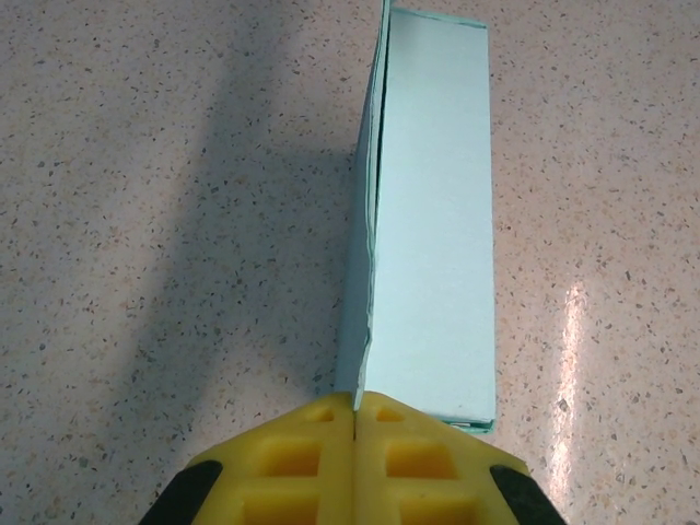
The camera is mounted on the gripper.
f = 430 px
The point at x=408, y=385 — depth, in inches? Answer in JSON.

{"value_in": 4.5}

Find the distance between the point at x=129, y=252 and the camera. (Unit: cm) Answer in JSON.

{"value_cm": 23.6}

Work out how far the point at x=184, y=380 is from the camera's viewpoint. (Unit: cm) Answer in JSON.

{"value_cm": 21.6}

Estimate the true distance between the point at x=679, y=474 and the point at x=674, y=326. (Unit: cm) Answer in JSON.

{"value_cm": 7.5}

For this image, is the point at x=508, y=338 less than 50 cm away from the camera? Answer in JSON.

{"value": true}

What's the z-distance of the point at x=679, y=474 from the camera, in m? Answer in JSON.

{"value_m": 0.209}

